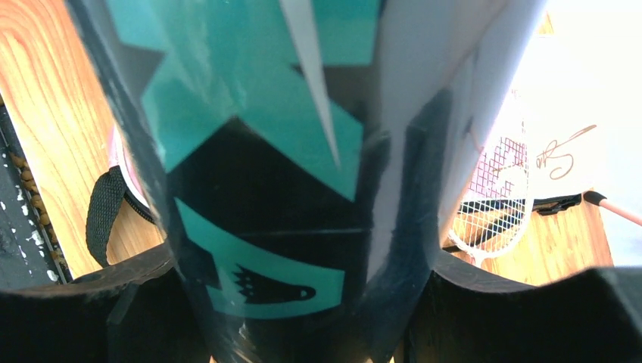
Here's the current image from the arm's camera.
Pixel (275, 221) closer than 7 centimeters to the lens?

yes

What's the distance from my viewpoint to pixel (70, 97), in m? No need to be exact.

0.20 meters

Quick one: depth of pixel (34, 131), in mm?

191 millimeters

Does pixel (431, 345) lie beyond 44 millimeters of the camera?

yes

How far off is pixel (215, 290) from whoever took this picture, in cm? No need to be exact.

6 centimeters

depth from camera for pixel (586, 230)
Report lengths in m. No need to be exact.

0.53 meters

